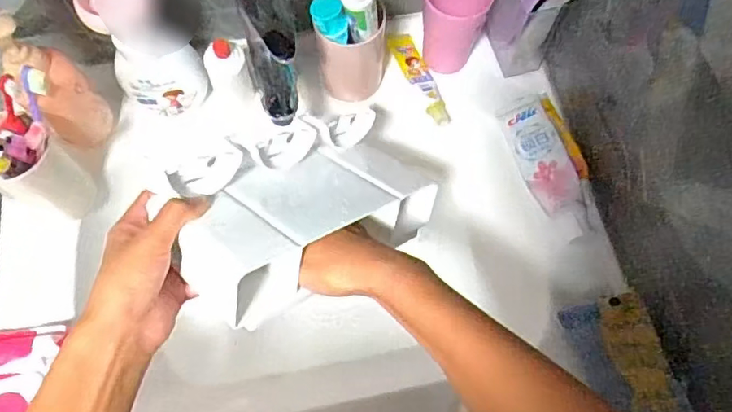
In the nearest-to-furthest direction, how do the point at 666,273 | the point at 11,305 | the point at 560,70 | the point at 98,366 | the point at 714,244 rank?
1. the point at 98,366
2. the point at 714,244
3. the point at 666,273
4. the point at 11,305
5. the point at 560,70

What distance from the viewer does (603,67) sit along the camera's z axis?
0.519 meters

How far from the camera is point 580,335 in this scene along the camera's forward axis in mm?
495

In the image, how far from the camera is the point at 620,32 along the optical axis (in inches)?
18.96

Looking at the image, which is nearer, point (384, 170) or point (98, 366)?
point (98, 366)

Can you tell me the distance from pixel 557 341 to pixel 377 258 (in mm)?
232

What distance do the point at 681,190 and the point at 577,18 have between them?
8.08 inches

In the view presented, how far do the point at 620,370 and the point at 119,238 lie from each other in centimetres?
40.9

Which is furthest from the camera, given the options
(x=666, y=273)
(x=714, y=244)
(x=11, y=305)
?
(x=11, y=305)

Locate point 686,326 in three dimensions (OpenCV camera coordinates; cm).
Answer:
(26.9, 10.1, 46.4)

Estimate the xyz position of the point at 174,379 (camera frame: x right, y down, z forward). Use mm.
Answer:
(-207, 187, 598)

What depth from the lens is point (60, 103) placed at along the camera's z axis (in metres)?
0.518

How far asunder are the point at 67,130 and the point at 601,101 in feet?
1.710

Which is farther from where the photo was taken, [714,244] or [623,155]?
[623,155]

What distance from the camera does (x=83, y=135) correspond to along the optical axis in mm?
560

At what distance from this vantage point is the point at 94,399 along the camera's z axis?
33.7cm

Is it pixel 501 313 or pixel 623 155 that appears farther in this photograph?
pixel 501 313

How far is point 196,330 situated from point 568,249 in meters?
0.406

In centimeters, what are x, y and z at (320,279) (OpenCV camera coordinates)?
(-3.3, 5.3, 39.6)

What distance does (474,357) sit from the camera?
34.4 cm

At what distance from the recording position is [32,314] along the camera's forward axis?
540 millimetres

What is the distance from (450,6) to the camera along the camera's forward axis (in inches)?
21.77

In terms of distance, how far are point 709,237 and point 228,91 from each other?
44.4 centimetres
